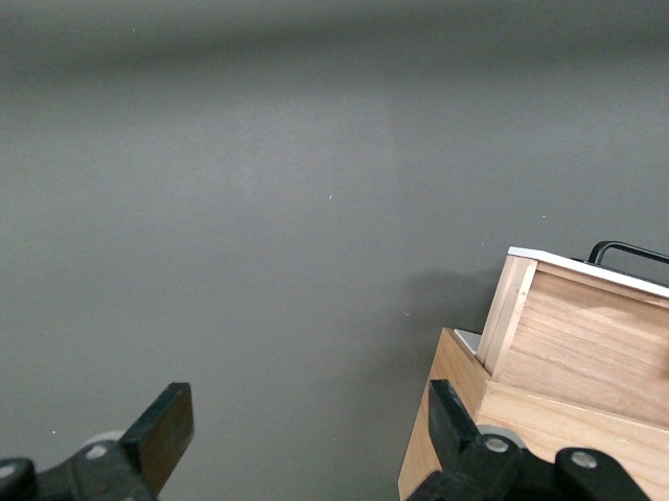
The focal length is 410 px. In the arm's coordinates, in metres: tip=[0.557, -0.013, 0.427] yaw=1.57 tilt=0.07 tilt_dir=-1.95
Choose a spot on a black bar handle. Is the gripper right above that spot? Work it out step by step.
Black bar handle: pixel (596, 258)
Spot straight below the gripper: (350, 278)
Offset right in the image ≈ 0.270 m
Offset up in the image ≈ 0.035 m
Image right, in the arm's axes = (cos(yaw), sin(yaw)) = (cos(1.57), sin(1.57)) = (0.001, 1.000)
Image up, in the arm's axes = (-sin(yaw), cos(yaw)) = (-1.000, 0.001)
Move = offset right × image right + offset up × image up = 0.270 × (0.001, 1.000) + 0.035 × (-1.000, 0.001) = (-0.035, 0.270) m
New position = tip + move = (0.557, -0.013) + (-0.035, 0.270) = (0.522, 0.257) m
Length of the move = √((-0.035)² + 0.270²) = 0.272 m
Lined up (within 0.02 m)? 0.272 ≥ 0.02, so no
